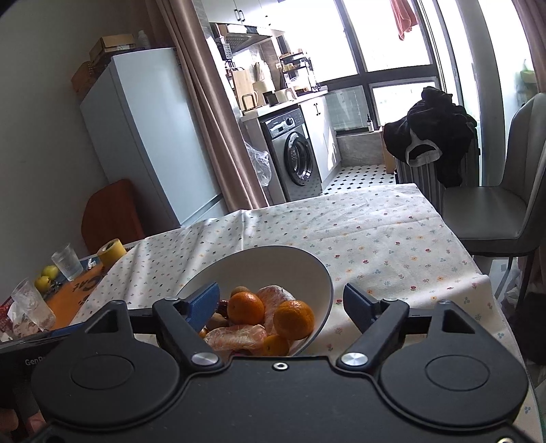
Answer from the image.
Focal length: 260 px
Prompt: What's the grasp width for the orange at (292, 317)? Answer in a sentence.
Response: The estimated width of the orange at (292, 317) is 3.7 cm.

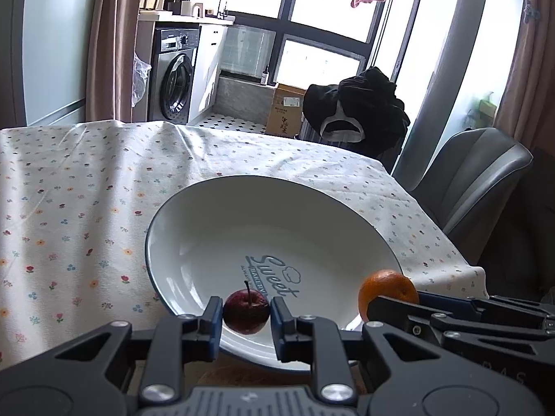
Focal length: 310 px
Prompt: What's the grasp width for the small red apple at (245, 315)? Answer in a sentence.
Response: The estimated width of the small red apple at (245, 315) is 2.2 cm.

